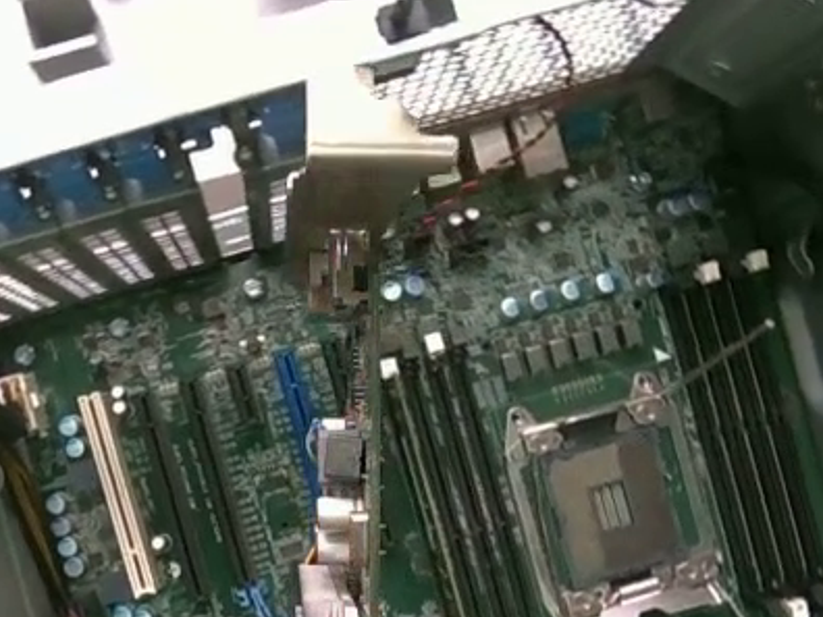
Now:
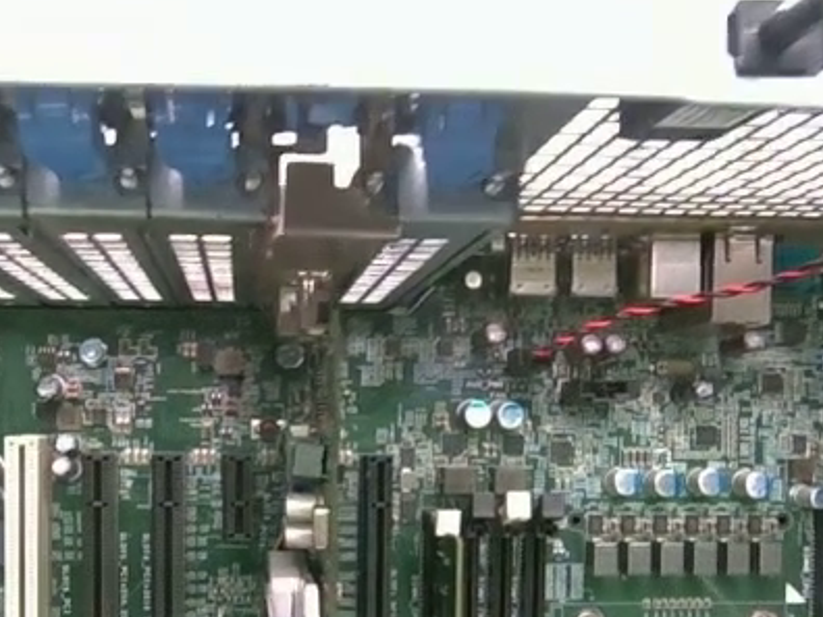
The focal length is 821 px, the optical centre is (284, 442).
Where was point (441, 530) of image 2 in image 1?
[386, 375]
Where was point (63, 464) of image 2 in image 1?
[120, 406]
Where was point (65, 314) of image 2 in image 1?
[93, 308]
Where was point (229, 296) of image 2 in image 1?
[198, 260]
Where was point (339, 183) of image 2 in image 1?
[226, 162]
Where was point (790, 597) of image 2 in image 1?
[659, 356]
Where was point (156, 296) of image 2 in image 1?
[150, 274]
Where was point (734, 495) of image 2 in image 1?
[596, 296]
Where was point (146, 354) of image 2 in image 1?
[155, 318]
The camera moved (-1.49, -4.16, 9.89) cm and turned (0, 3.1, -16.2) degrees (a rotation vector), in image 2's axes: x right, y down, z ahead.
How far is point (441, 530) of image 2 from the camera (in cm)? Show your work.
Same point in image 1: (386, 375)
Lens distortion: small
Without the rotation = (386, 375) rotated by (0, -3.1, 16.2) degrees = (356, 400)
Parallax in y = 400 - 530 = -130 px
Pixels from centre = 400 - 442 = -42 px
Depth = (focal length · move down - pixels from centre · move ahead) / parallax = (821 · (-4.16) - (-42) · 9.89) / (-130) = (-3415.36 - (-415.38)) / (-130) = -2999.98 / (-130) = 23.1 cm
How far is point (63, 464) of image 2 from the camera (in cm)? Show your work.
Same point in image 1: (120, 406)
Lens distortion: small
Without the rotation = (120, 406) rotated by (0, -3.1, 16.2) degrees = (91, 354)
Parallax in y = 354 - 464 = -110 px
Pixels from centre = 354 - 442 = -88 px
Depth = (focal length · move down - pixels from centre · move ahead) / parallax = (821 · (-4.16) - (-88) · 9.89) / (-110) = (-3415.36 - (-870.32)) / (-110) = -2545.04 / (-110) = 23.1 cm
